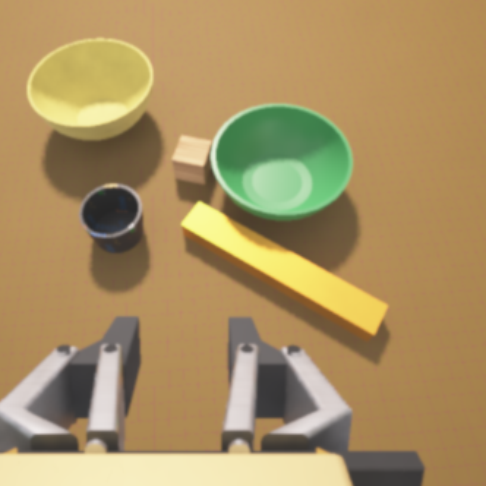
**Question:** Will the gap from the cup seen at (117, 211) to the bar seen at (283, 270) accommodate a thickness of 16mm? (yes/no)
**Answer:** yes

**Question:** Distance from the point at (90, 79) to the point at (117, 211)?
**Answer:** 161mm

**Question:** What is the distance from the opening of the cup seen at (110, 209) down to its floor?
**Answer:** 33mm

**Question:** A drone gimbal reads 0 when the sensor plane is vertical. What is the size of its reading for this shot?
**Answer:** 62 degrees

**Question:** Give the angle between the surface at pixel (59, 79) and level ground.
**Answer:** 61 degrees

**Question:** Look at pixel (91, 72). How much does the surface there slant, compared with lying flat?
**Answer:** 53 degrees

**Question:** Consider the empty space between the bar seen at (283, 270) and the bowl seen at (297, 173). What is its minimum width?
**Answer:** 13mm

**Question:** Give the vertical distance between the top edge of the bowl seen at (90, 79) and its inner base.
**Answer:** 50mm

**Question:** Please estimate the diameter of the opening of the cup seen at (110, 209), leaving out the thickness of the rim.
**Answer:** 47mm

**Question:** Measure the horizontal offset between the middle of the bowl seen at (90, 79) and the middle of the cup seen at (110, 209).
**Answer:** 138mm

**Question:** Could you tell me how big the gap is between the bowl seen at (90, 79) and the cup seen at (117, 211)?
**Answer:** 55mm

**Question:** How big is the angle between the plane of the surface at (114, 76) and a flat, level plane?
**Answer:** 49 degrees

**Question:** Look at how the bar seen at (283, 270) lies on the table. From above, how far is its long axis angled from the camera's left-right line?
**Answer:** 31 degrees

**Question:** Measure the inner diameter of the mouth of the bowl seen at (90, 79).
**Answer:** 113mm

